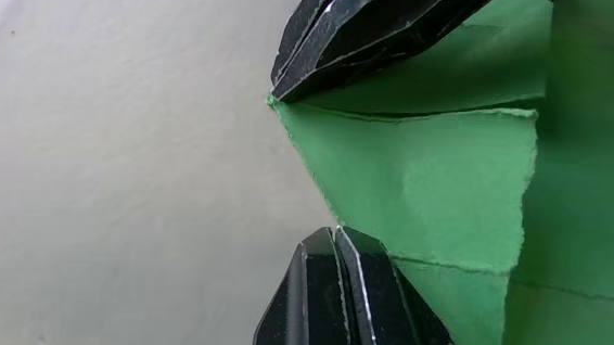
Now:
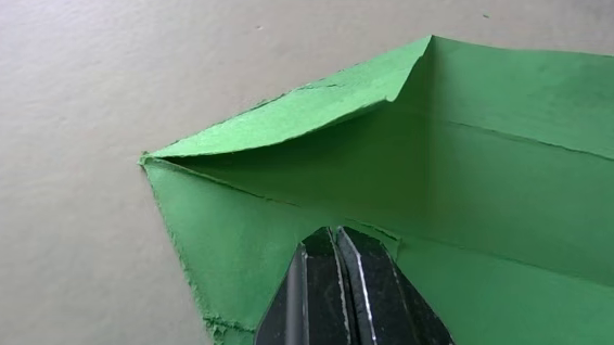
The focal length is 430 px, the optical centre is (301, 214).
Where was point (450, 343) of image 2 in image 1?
on the gripper
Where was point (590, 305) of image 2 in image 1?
out of view
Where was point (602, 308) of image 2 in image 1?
out of view
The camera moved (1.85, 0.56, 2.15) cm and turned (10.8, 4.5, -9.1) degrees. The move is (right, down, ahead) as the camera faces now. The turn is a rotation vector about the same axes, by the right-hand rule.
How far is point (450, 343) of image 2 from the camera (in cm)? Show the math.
Match in image 1: it moves with the camera, so can't triangulate
Depth by eye ≈ 6.6 cm
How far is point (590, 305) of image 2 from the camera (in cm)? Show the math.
Match in image 1: out of view, so can't triangulate
Depth by eye ≈ 9.4 cm
